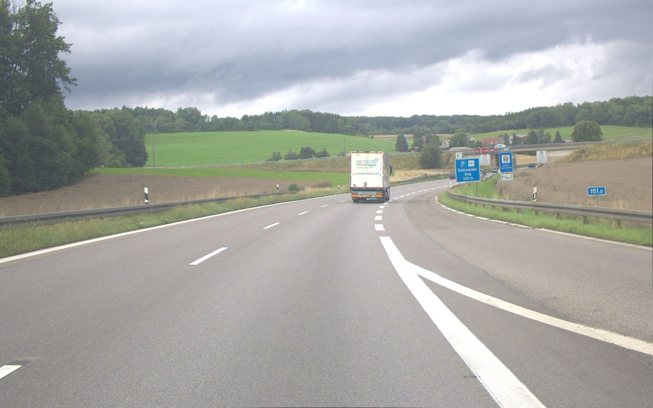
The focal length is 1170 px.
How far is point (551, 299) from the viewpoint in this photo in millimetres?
15596

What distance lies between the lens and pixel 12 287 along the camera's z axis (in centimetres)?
1677

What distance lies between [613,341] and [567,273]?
328 inches

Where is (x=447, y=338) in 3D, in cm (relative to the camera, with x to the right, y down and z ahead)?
(123, 139, 1171)

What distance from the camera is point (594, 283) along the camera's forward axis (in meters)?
18.0

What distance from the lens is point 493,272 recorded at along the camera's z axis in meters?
20.0

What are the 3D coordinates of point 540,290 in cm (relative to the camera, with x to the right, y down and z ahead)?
(313, 131, 1686)

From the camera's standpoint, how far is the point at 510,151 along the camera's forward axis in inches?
2063

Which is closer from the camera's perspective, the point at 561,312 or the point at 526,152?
the point at 561,312

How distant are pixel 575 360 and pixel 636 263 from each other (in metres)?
12.6

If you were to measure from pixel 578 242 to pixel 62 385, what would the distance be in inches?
884

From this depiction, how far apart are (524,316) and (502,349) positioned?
2.95 metres

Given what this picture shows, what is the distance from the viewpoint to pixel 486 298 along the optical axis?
51.4 feet

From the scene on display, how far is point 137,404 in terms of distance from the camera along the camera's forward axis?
805cm

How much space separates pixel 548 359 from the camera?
10.3 metres

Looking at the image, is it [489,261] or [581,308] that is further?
[489,261]

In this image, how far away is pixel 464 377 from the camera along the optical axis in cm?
921

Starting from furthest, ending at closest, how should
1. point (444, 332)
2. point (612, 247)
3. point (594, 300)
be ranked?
point (612, 247)
point (594, 300)
point (444, 332)

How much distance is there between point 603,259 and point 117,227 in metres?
16.1

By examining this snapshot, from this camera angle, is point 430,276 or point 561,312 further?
point 430,276

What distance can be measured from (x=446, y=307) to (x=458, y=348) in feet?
12.3

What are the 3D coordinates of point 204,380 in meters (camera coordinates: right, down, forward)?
(-0.93, 1.39, 8.97)

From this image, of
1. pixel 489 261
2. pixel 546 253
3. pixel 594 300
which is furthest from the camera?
pixel 546 253
